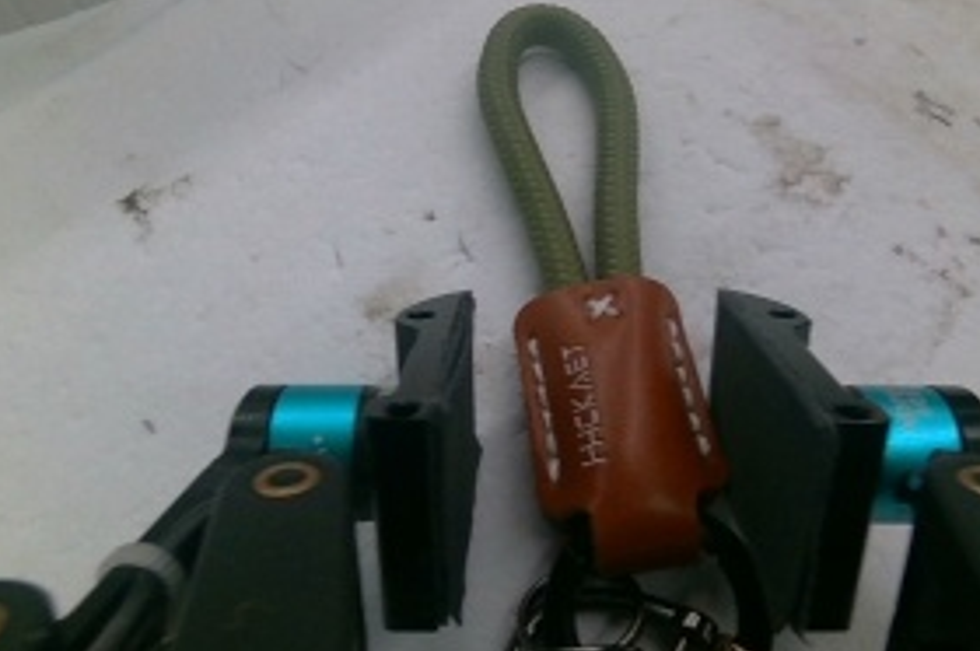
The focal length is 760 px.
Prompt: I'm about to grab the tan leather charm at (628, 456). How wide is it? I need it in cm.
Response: 2.2 cm

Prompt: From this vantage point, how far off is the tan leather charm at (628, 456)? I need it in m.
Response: 0.092 m

